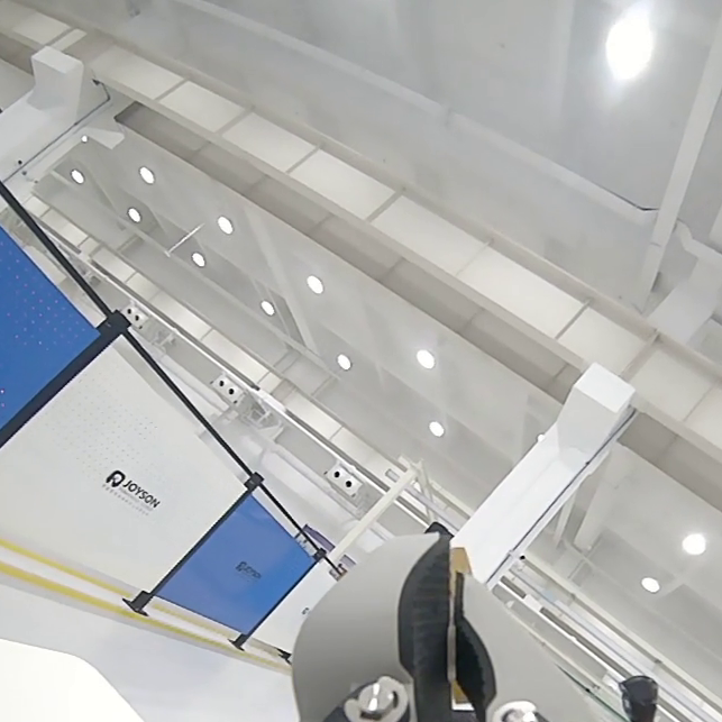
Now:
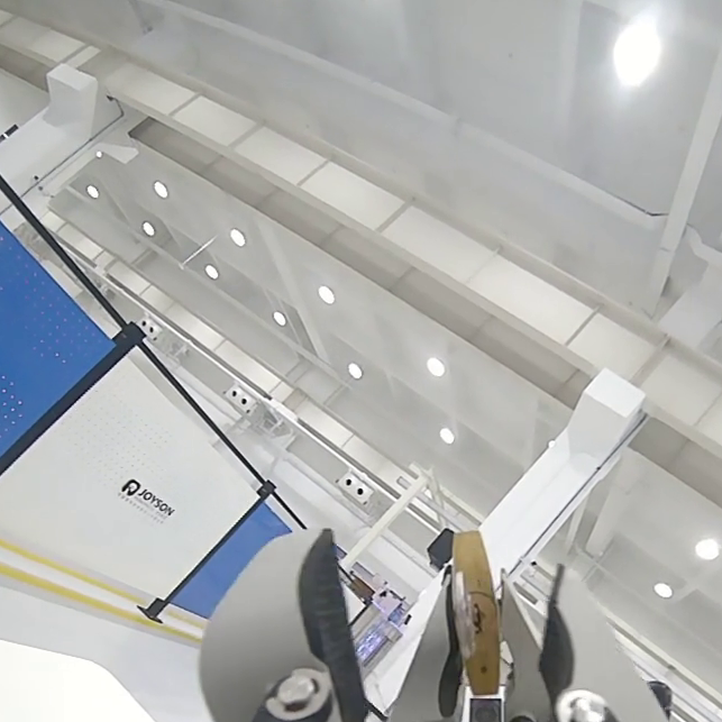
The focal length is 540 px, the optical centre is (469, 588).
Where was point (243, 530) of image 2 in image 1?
[229, 522]
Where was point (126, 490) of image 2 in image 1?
[110, 481]
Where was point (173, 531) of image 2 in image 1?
[159, 523]
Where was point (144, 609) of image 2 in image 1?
[129, 601]
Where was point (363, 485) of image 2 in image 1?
[351, 478]
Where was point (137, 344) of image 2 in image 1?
[122, 332]
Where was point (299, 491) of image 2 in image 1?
[286, 483]
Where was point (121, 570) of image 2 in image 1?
[106, 563]
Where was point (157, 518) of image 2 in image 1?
[143, 509]
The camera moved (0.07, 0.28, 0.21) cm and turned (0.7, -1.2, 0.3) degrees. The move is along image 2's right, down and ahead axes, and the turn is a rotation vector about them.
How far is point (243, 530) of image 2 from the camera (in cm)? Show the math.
In image 1: (229, 522)
Lens distortion: small
With the camera's turn undone = (229, 522) rotated by (-0.7, 1.2, -0.3) degrees = (242, 530)
Disparity in x = 242 − 243 = -1 px, too small to triangulate
Estimated depth ≈ 358.2 cm
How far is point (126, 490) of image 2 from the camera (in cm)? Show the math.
In image 1: (110, 481)
Lens distortion: too large to triangulate
Estimated depth ≈ 265.5 cm
